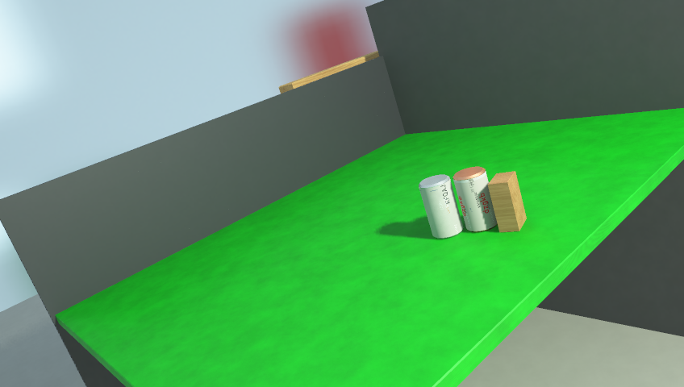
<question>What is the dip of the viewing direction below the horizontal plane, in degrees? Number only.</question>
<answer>15</answer>
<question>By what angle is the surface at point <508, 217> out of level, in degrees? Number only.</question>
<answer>90</answer>
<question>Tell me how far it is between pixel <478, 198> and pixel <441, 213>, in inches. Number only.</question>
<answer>3</answer>
